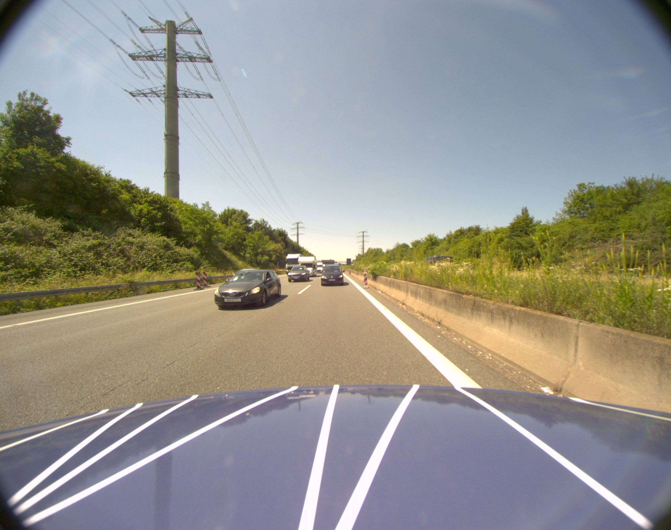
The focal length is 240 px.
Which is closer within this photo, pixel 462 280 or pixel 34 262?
pixel 462 280

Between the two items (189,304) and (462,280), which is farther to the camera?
(189,304)

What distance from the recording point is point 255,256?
52888mm

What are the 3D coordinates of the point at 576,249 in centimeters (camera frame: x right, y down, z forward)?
(2753, -203, 2710)

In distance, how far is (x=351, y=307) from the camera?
30.4ft

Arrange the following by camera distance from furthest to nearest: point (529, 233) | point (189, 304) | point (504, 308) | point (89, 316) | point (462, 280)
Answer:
1. point (529, 233)
2. point (189, 304)
3. point (89, 316)
4. point (462, 280)
5. point (504, 308)

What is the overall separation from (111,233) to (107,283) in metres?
10.2

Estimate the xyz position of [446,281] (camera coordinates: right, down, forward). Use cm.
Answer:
(310, 38, 665)

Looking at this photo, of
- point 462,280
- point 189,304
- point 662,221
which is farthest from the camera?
point 662,221

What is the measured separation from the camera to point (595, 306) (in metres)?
2.74

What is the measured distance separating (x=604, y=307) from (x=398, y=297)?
6744 mm

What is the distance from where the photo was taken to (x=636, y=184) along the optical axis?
2419cm

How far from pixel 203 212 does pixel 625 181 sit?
49.3 m

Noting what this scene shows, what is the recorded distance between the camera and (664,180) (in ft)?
75.7

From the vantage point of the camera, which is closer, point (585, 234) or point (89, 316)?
point (89, 316)

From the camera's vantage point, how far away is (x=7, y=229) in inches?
550

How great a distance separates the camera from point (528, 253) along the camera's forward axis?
99.8 ft

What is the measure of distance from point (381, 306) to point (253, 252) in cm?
4733

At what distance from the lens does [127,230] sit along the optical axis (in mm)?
22727

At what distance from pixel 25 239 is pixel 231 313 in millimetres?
17296

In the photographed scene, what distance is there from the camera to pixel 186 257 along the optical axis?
26079mm

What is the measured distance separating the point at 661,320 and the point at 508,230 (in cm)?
4337

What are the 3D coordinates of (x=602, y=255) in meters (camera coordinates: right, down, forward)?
(25.11, -1.15, 22.24)
